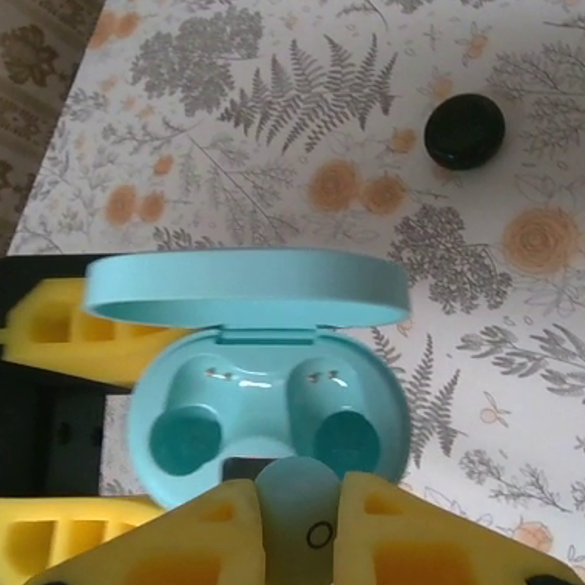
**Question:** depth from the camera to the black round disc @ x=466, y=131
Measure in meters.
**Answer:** 0.37

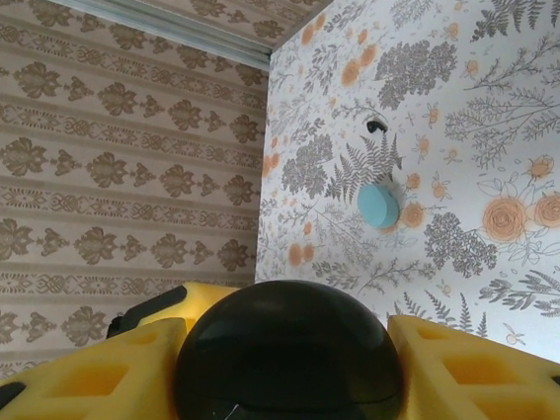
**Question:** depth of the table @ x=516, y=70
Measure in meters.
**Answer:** 0.36

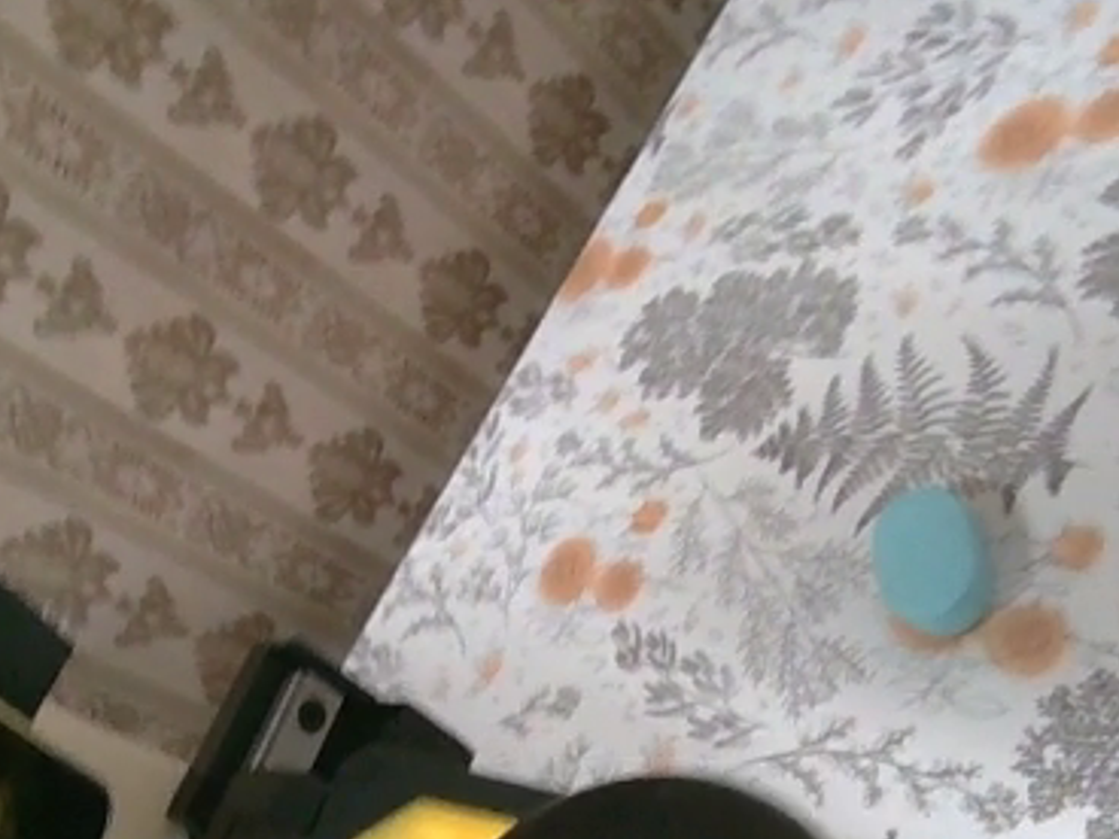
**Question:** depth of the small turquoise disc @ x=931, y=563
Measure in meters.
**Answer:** 0.46

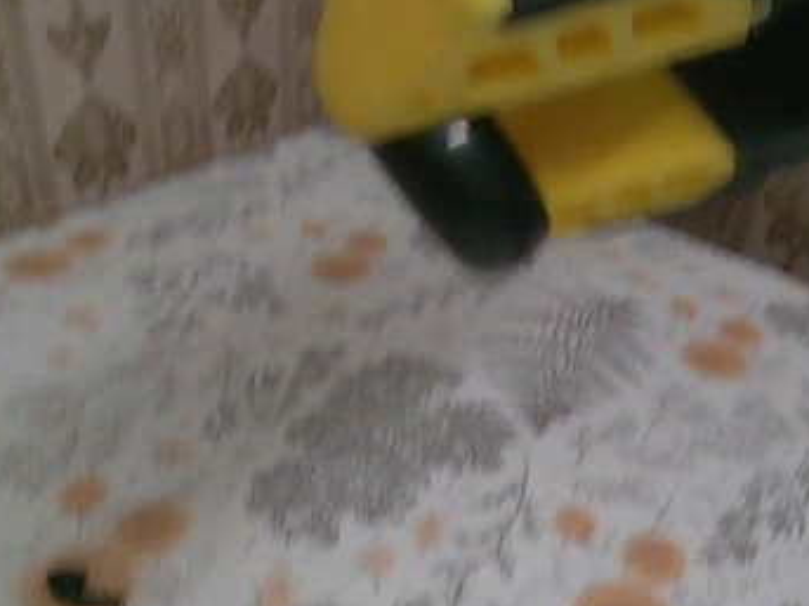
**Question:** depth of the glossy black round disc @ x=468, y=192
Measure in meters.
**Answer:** 0.15

